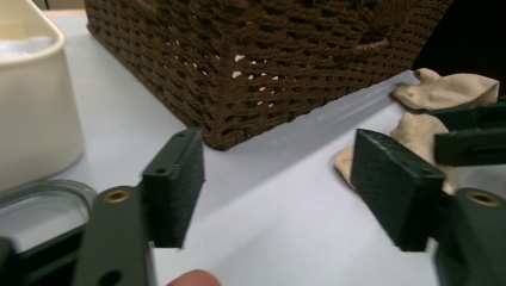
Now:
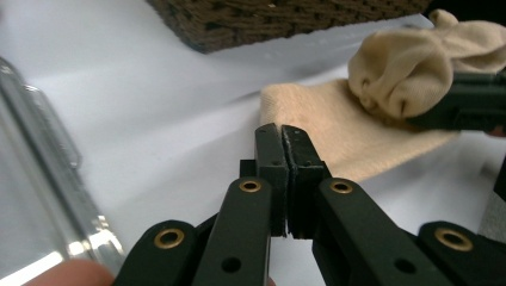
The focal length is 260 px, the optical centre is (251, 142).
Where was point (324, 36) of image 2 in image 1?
[320, 112]
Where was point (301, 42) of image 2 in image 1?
[301, 122]
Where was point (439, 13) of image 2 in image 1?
[421, 72]
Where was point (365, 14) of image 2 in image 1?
[354, 86]
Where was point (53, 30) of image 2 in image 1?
[115, 156]
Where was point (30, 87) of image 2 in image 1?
hidden
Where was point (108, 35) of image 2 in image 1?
[152, 151]
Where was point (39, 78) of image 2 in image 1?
hidden
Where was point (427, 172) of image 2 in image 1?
hidden
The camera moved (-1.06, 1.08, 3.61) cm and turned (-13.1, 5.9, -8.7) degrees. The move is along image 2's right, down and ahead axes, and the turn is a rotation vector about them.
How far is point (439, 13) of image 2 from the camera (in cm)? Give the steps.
Match in image 1: (421, 72)
Lens distortion: small
With the camera's turn undone = (421, 72) rotated by (13.1, -5.9, 8.7) degrees = (409, 36)
Shift in x = 409 - 439 = -30 px
Pixels from centre = 409 - 251 = 158 px
Depth = (focal length · move right - pixels from centre · move ahead) / shift = (260 · (-1.06) - 158 · 3.61) / (-30) = (-275.6 - 570.38) / (-30) = -845.98 / (-30) = 28.2 cm
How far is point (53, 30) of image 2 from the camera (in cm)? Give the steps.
Match in image 1: (115, 156)
Lens distortion: small
With the camera's turn undone = (115, 156) rotated by (13.1, -5.9, 8.7) degrees = (79, 70)
Shift in y = 70 - 30 = 40 px
Pixels from centre = 70 - 142 = -72 px
Depth = (focal length · move down - pixels from centre · move ahead) / shift = (260 · 1.08 - (-72) · 3.61) / 40 = (280.8 - (-259.92)) / 40 = 540.72 / 40 = 13.5 cm
